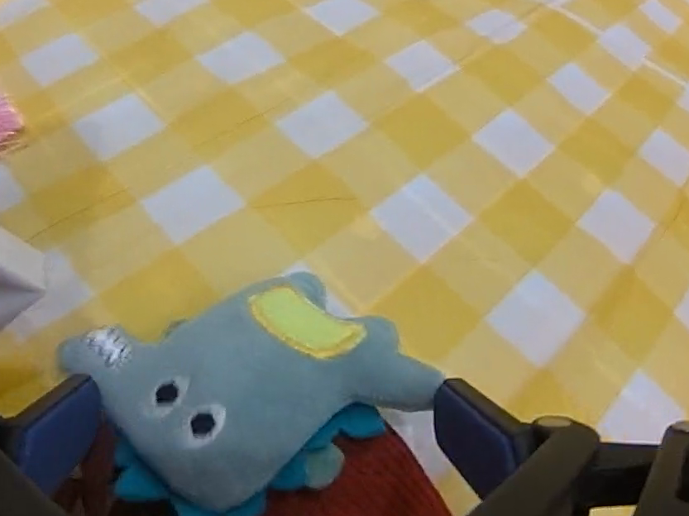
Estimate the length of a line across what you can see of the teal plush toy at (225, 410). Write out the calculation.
Actual span ≈ 7.8 cm
Opposite edges: (120, 441), (409, 357)
Span in the image = √((409 − 120)² + (441 − 357)²) = 301 px
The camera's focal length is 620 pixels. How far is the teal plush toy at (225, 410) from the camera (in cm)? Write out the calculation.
Distance = focal length × actual span ÷ span in the image = 620 × 7.8 ÷ 301 = 16.1 cm
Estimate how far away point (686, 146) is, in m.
0.258
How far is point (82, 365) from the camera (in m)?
0.168
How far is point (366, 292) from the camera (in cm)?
20.5
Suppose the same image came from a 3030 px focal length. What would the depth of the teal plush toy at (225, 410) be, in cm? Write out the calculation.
Distance = focal length × actual span ÷ span in the image = 3030 × 7.8 ÷ 301 = 78.5 cm
